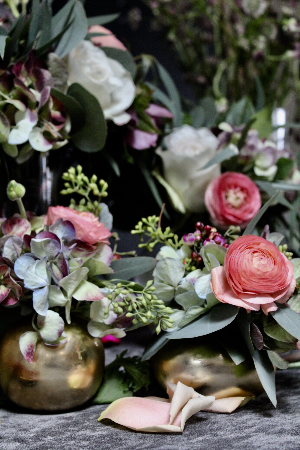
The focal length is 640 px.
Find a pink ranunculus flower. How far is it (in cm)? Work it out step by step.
Pixel: (254, 275)
Edges: (212, 272), (294, 279)
Apparent span = √((294 − 212)² + (279 − 272)²) = 82 px
Physical span ≈ 6.9 cm
Distance = focal length × physical span ÷ apparent span = 640 × 6.9 ÷ 82 = 53.9 cm
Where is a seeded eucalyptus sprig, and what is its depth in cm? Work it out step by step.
Pixel: (141, 305)
Edges: (110, 289), (173, 322)
Apparent span = √((173 − 110)² + (322 − 289)²) = 71 px
Physical span ≈ 6.1 cm
Distance = focal length × physical span ÷ apparent span = 640 × 6.1 ÷ 71 = 55.0 cm
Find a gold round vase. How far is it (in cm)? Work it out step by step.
Pixel: (205, 369)
Edges: (153, 356), (261, 384)
Apparent span = √((261 − 153)² + (384 − 356)²) = 112 px
Physical span ≈ 9.7 cm
Distance = focal length × physical span ÷ apparent span = 640 × 9.7 ÷ 112 = 55.4 cm
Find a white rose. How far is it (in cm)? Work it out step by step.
Pixel: (190, 164)
Edges: (188, 125), (191, 210)
Apparent span = √((191 − 188)² + (210 − 125)²) = 85 px
Physical span ≈ 10.3 cm
Distance = focal length × physical span ÷ apparent span = 640 × 10.3 ÷ 85 = 77.6 cm
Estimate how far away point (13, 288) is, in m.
0.557
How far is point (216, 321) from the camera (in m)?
0.546
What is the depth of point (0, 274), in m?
0.553
